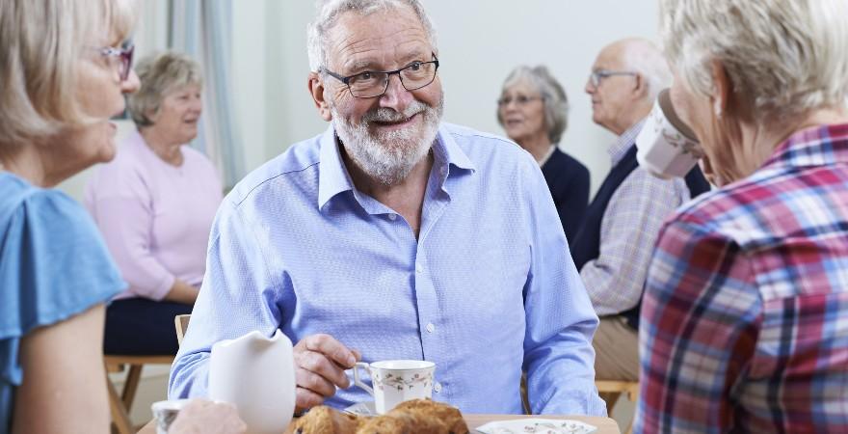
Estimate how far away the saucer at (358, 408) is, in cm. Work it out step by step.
Edge pixels: (344, 410), (375, 407)
Actual span ≈ 4.7 cm
Span in pixels = √((375 − 344)² + (410 − 407)²) = 31 px
Focal length ≈ 1040 px
Distance from the camera = focal length × actual span ÷ span in pixels = 1040 × 4.7 ÷ 31 = 157.7 cm
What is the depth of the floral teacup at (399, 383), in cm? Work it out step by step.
Edge pixels: (354, 382), (434, 376)
Actual span ≈ 11.4 cm
Span in pixels = √((434 − 354)² + (382 − 376)²) = 80 px
Distance from the camera = focal length × actual span ÷ span in pixels = 1040 × 11.4 ÷ 80 = 148.2 cm
